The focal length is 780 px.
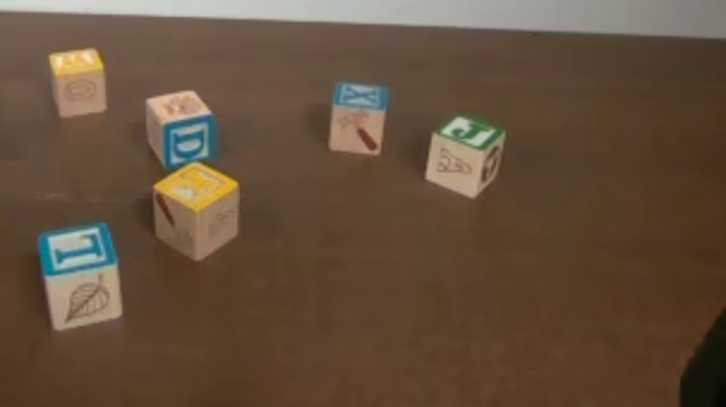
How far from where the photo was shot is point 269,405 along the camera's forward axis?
0.310m

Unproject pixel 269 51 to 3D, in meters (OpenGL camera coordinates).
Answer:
(-0.070, 0.113, -0.568)

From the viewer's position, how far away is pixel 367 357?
0.336 metres

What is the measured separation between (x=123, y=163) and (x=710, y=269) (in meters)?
0.307

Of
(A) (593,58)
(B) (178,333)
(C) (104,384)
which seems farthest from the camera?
(A) (593,58)

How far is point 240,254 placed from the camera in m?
0.378

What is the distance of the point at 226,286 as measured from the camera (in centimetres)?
36.0

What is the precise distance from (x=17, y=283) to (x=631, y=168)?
34.4cm

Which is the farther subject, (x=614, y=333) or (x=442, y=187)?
(x=442, y=187)

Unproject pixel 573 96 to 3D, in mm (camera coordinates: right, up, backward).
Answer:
(140, 73, -547)

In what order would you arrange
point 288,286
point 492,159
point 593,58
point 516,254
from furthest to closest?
1. point 593,58
2. point 492,159
3. point 516,254
4. point 288,286

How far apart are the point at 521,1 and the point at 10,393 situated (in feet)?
1.564

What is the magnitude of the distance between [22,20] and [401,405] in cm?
44.3

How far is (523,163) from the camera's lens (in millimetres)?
472

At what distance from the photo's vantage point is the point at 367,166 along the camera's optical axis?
0.453m

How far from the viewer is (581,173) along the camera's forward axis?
1.544ft

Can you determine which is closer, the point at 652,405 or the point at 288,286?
the point at 652,405

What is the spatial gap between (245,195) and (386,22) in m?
0.262

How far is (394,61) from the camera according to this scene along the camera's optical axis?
570 millimetres

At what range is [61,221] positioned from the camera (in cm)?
38.2

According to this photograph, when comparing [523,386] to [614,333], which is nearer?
[523,386]

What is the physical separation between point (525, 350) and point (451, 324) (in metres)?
0.032

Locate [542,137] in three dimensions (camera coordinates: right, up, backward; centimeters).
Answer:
(10.8, 4.2, -50.0)
